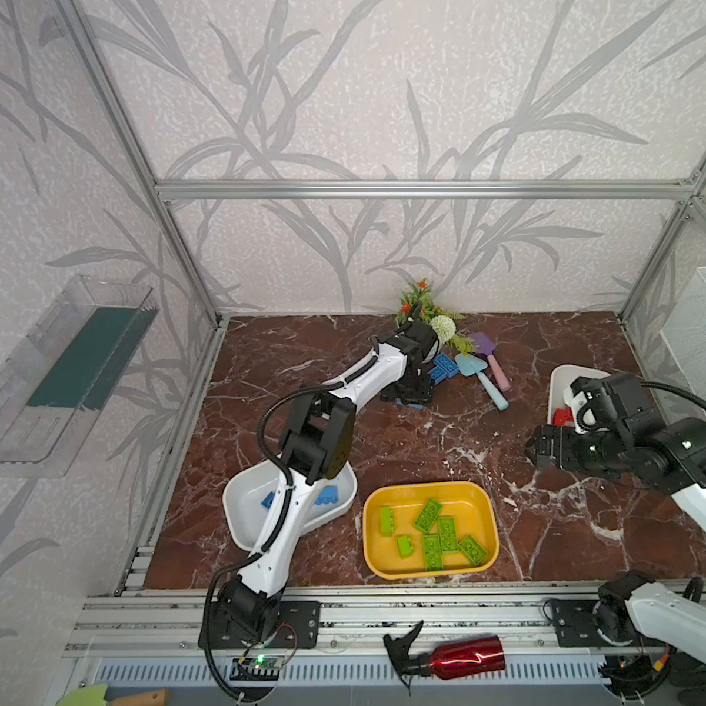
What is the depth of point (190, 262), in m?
1.093
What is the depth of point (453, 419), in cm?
101.8
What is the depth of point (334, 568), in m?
0.812
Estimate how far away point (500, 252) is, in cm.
112.4
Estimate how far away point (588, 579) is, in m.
0.801
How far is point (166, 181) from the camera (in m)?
0.953
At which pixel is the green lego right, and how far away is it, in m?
(427, 516), 0.852 m
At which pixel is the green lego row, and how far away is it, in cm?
(405, 546), 81.0 cm
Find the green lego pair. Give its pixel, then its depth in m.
(446, 541), 0.819 m
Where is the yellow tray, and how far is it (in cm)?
(412, 529), 84.6 cm
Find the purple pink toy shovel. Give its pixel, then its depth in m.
(485, 343), 1.162 m
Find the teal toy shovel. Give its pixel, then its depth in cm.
(468, 365), 109.0 cm
